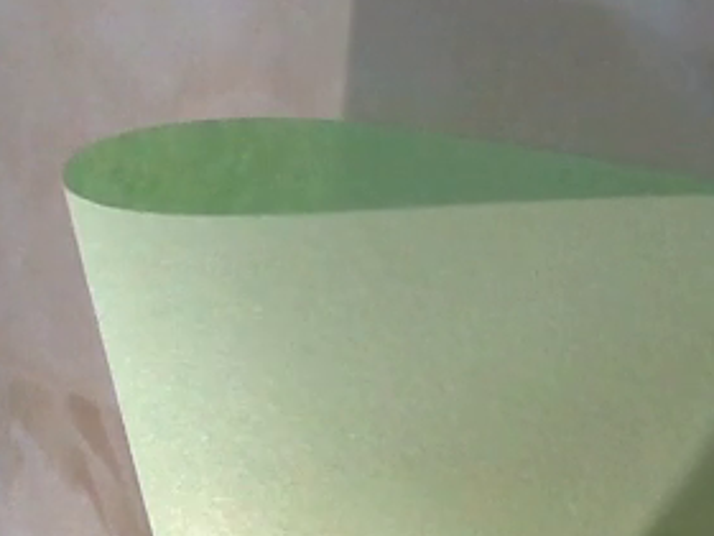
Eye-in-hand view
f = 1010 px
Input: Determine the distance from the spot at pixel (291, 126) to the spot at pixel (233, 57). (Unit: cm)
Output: 1.2
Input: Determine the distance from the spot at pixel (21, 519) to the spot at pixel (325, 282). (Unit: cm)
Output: 10.3
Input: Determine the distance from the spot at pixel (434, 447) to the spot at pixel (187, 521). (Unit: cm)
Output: 5.0
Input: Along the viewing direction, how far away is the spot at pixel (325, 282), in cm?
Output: 9.6
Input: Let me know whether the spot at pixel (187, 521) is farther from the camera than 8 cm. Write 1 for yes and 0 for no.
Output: 1
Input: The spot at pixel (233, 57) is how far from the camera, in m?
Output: 0.107
